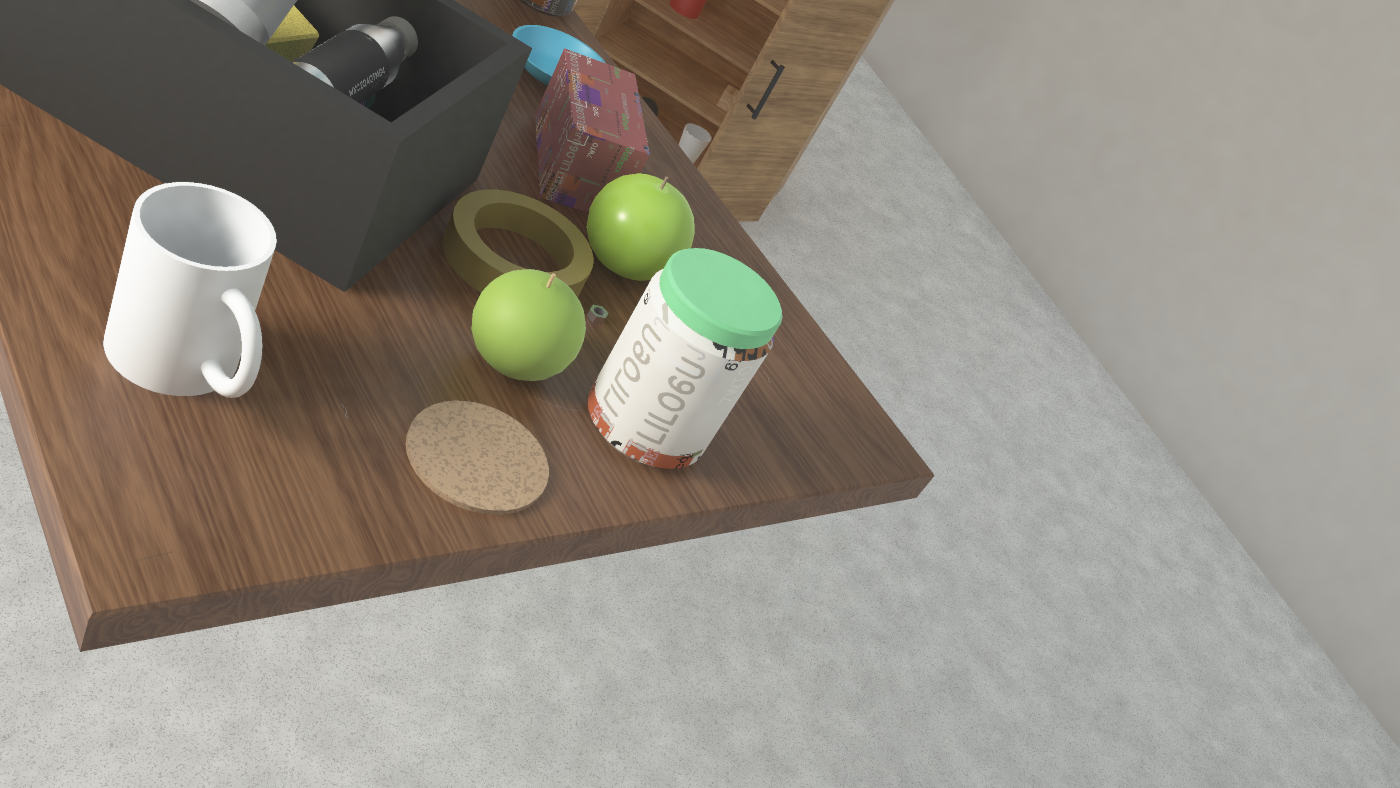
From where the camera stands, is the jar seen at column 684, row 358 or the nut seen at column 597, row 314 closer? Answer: Closer: the jar
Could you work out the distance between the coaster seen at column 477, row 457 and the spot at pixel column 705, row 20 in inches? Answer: 91 inches or so.
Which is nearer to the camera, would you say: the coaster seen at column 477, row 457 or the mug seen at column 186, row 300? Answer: The mug is closer to the camera.
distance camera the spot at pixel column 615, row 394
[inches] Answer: I'd say 32 inches.
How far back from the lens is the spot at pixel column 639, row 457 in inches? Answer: Roughly 32 inches.
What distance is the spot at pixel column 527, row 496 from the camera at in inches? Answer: Approximately 30 inches.
